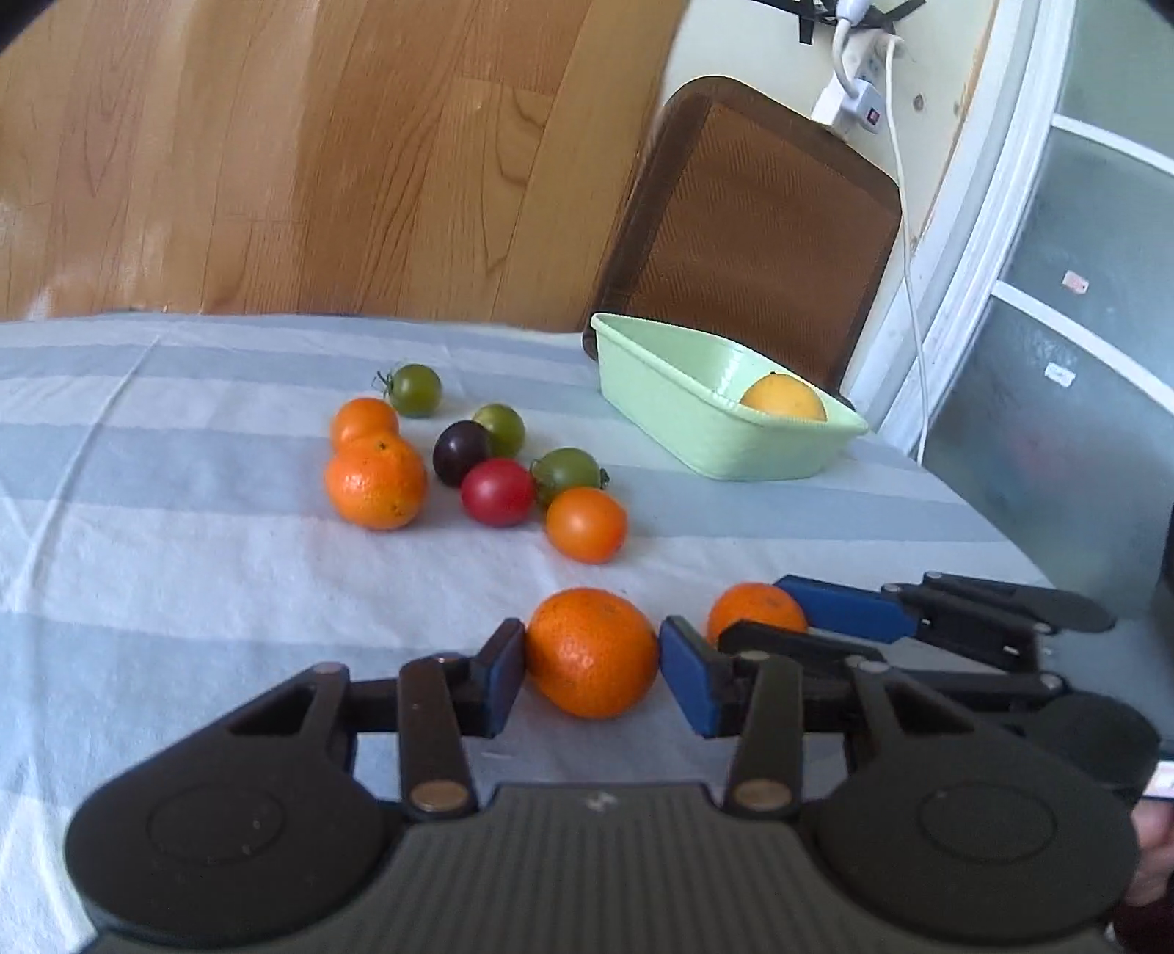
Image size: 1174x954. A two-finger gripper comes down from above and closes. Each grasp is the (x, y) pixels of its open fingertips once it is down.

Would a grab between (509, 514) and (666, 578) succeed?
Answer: No

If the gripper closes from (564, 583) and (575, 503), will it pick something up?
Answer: No

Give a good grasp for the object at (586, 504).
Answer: [[521, 569], [641, 527]]

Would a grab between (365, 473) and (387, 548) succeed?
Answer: Yes

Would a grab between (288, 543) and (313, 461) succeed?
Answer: No

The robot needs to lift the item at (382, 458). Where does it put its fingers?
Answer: [[305, 518], [446, 511]]

